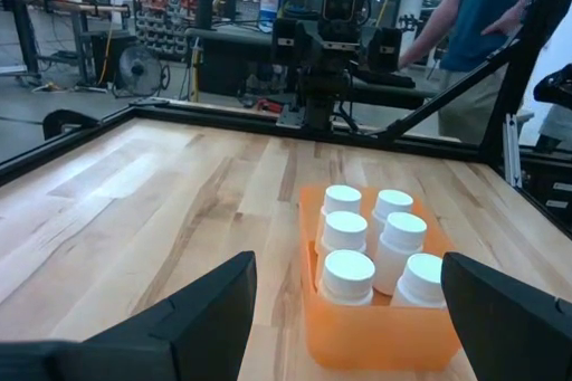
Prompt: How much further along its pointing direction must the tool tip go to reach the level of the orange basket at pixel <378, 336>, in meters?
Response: Roughly 0.11 meters ahead of the tips.

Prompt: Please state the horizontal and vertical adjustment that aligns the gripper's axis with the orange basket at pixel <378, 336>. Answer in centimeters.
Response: Move the gripper 3 centimeters to the right and 12 centimeters down.

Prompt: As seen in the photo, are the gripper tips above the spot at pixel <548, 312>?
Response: Yes.

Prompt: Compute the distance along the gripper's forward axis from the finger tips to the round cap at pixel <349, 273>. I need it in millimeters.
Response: Something like 120 millimeters.

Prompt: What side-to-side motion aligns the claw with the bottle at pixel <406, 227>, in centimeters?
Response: Maybe 7 centimeters to the right.

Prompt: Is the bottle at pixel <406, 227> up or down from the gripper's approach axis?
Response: In the gripper frame, the vertical direction toward the bottle at pixel <406, 227> is down.

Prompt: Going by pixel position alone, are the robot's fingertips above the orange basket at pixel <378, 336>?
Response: Yes.

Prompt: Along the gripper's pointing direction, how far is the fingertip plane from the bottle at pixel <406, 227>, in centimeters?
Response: 20 centimeters along the approach axis.

